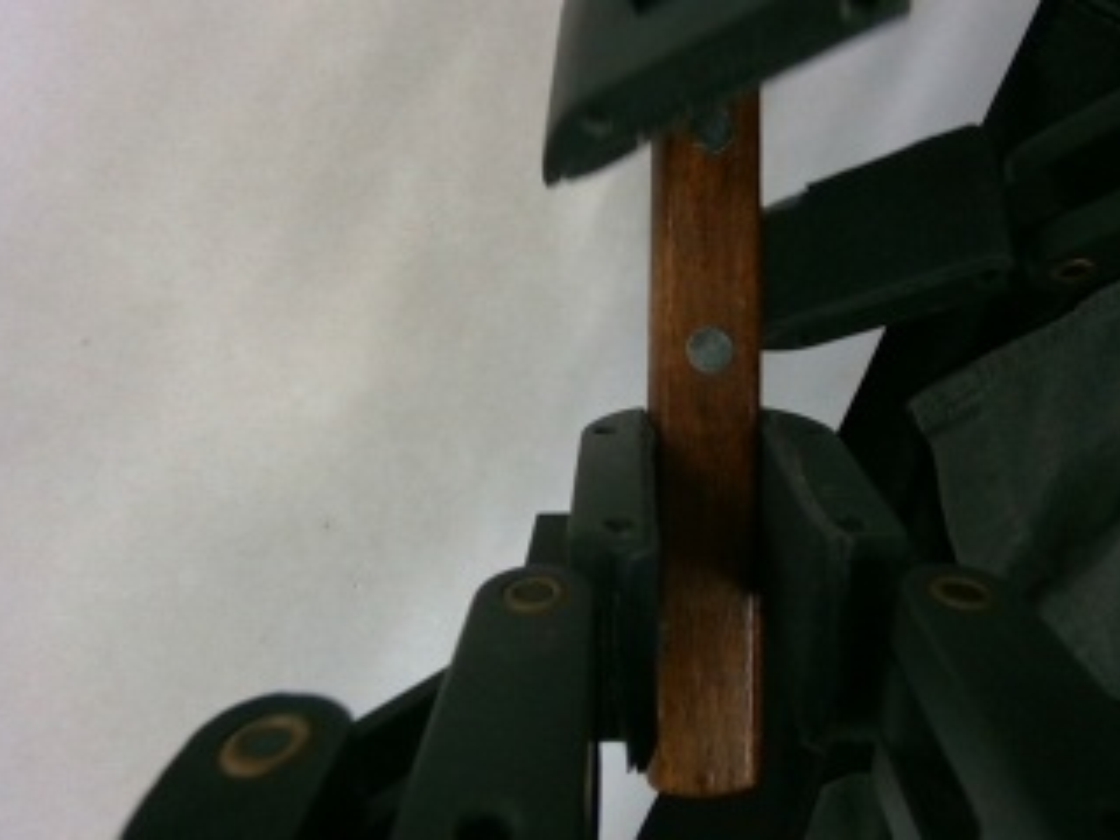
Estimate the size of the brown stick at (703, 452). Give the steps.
True size ≈ 7.5 cm
Edges: (703, 152), (703, 792)
Apparent size = 792 - 152 = 640 px
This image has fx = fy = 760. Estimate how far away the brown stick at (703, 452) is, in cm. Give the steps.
Distance from the camera = focal length × true size / apparent size = 760 × 7.5 / 640 = 8.9 cm
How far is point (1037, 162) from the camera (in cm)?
10.2
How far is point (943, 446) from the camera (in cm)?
22.9
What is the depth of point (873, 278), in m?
0.107
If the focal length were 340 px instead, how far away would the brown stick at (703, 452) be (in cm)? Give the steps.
Distance from the camera = focal length × true size / apparent size = 340 × 7.5 / 640 = 4.0 cm
